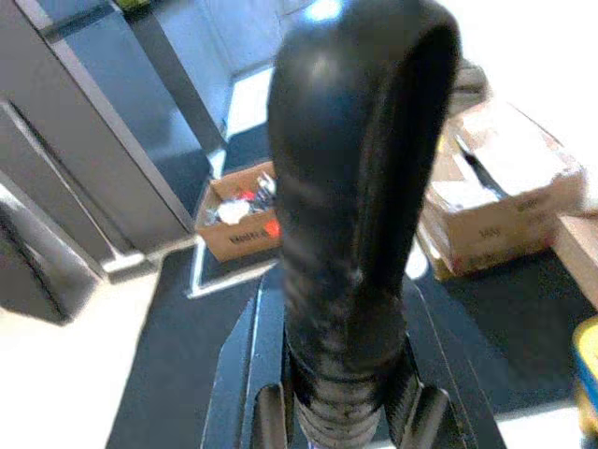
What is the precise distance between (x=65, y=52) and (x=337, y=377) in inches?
53.76

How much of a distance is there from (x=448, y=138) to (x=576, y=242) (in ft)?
1.45

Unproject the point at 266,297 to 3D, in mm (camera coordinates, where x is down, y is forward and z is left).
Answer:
(16, 79, 7)

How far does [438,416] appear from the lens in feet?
0.22

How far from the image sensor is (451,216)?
774 mm

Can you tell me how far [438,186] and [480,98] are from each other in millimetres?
342

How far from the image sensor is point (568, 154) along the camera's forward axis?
0.76 metres

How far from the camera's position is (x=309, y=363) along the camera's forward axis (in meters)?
0.07

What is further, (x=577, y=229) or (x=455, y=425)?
(x=577, y=229)

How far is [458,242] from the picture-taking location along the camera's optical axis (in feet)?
2.69

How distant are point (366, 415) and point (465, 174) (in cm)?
88.8

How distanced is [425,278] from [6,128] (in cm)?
139.2

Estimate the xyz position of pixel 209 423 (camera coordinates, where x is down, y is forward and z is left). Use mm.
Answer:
(33, 62, 15)

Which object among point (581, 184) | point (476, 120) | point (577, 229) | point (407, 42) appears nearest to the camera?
point (407, 42)

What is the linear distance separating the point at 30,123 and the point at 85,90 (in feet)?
0.76

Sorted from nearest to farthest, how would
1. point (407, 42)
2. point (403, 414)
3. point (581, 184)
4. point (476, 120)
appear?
point (407, 42), point (403, 414), point (581, 184), point (476, 120)

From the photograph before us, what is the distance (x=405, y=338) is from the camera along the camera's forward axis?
0.218ft

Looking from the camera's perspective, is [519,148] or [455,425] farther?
[519,148]

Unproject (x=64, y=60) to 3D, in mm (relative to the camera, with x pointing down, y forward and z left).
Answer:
(-484, 1117, 712)

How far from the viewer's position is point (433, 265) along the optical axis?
0.99m

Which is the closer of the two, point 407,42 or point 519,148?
point 407,42

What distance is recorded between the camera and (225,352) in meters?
0.07

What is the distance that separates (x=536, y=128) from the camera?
0.83 meters
